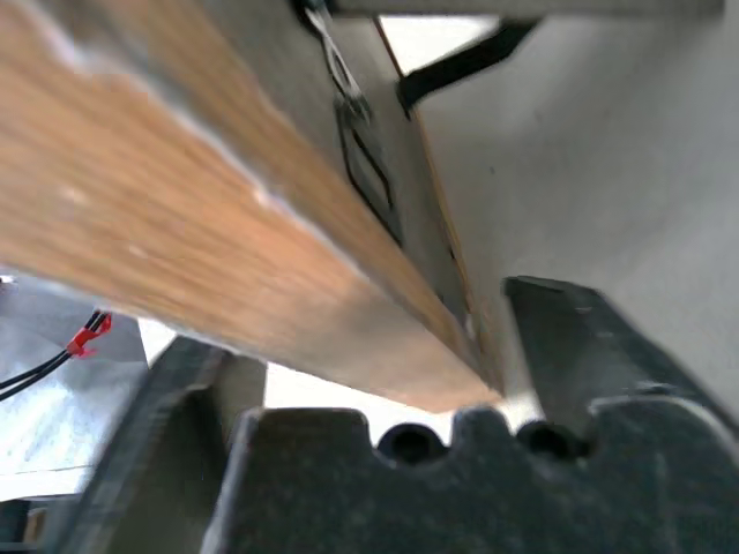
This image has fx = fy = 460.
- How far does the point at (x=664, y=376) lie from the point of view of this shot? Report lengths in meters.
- 0.068 meters.
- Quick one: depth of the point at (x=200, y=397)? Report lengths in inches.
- 2.8 inches.
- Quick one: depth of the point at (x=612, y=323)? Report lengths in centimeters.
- 7.5 centimeters.
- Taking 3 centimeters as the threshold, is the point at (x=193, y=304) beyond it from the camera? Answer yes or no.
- Yes.
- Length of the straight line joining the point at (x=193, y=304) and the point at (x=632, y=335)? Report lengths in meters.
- 0.069 meters.
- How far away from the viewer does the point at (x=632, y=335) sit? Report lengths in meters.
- 0.073 meters.
